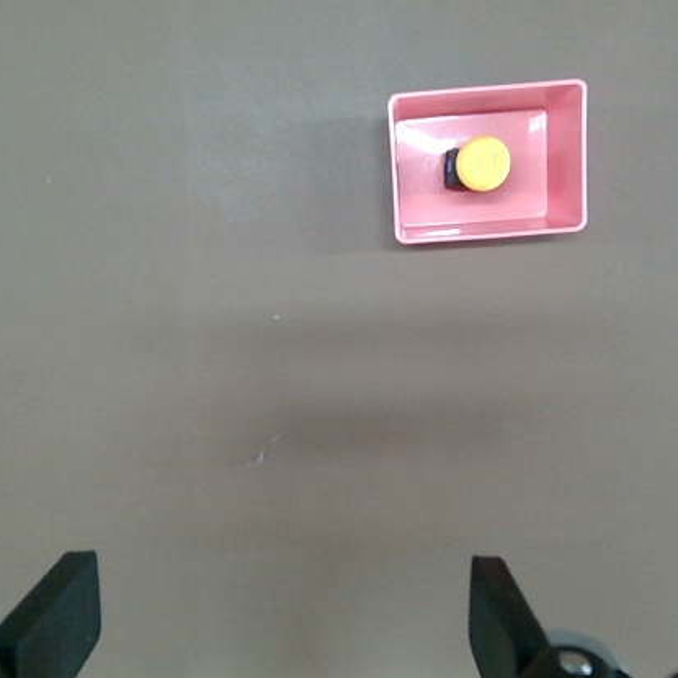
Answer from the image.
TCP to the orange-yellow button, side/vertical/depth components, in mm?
right: 124, up: 155 and forward: 314
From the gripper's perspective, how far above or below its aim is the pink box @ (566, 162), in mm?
up: 162
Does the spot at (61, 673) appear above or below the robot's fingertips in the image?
below
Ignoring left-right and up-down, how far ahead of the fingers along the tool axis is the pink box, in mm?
351
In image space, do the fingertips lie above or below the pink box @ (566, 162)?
below
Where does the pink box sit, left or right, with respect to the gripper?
right
